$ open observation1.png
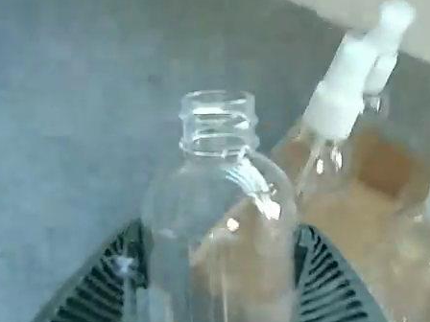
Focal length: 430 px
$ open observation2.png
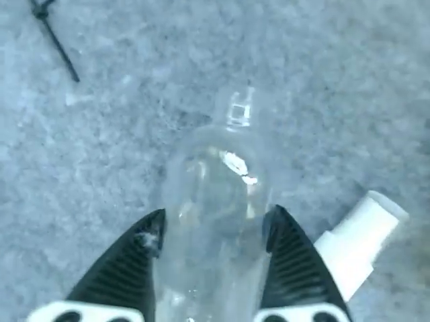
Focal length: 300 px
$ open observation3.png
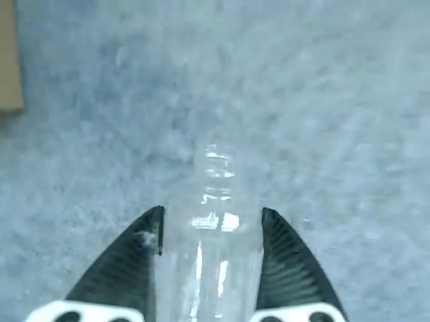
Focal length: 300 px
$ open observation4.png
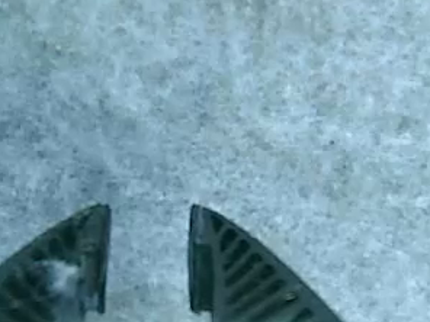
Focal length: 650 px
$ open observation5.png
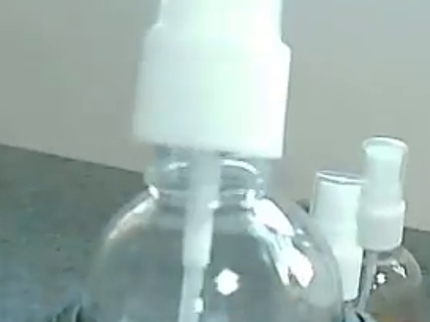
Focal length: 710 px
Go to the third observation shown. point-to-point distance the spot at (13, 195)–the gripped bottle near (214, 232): 116 mm
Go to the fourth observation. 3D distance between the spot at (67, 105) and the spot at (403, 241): 74 mm
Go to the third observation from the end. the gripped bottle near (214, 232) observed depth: 186 mm
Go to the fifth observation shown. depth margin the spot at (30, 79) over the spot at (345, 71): 162 mm
